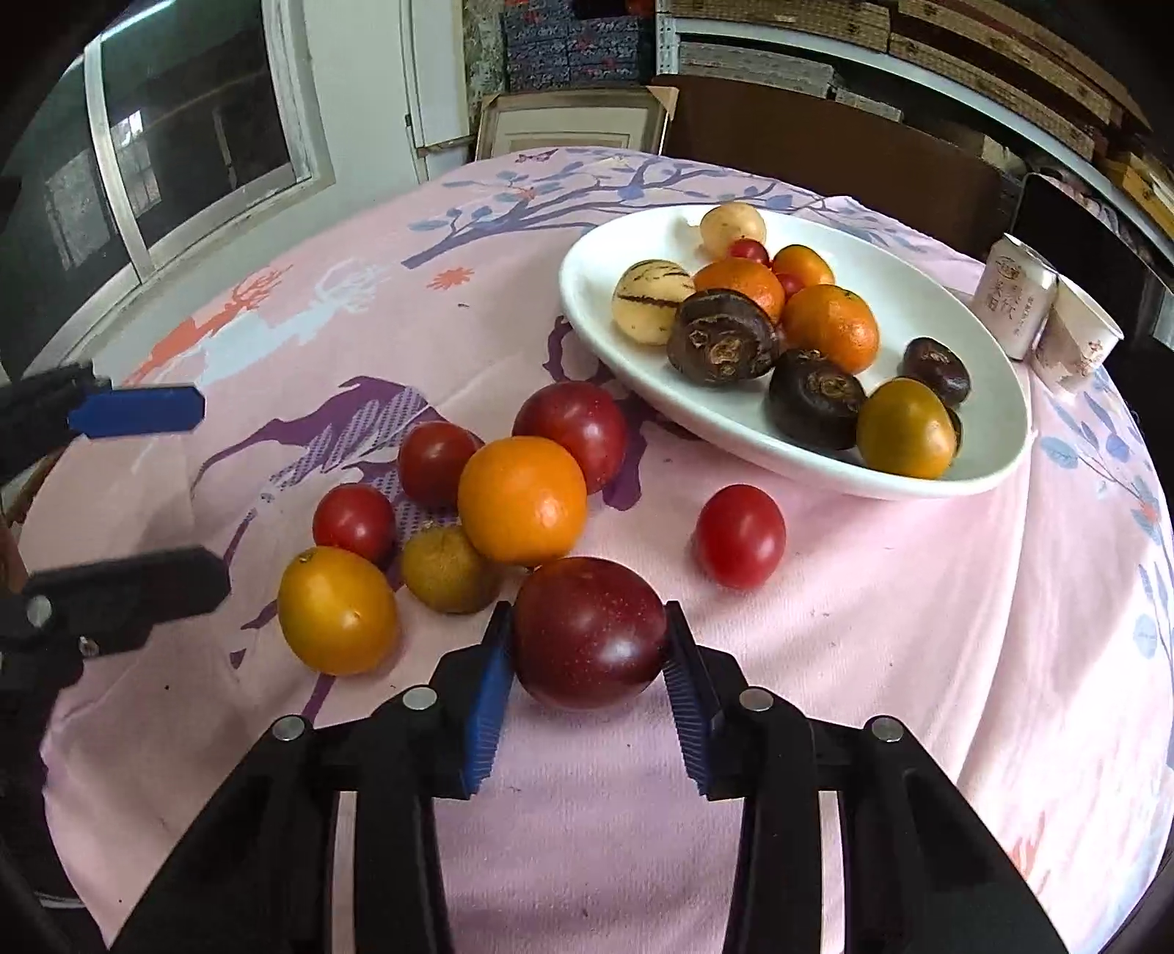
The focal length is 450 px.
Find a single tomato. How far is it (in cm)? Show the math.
Pixel: (739, 536)
Endpoints: (717, 583), (763, 491)
Apparent span = sqrt((763 - 717)**2 + (583 - 491)**2) = 103 px
Actual span ~ 3.1 cm
Depth = focal length * actual span / apparent span = 450 * 3.1 / 103 = 13.5 cm
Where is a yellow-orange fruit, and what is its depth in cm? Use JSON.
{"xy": [338, 609], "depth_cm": 10.3}
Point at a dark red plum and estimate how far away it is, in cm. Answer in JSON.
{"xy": [588, 631], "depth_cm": 9.3}
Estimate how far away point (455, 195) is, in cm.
39.3
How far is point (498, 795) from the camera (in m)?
0.103
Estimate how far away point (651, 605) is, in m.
0.101
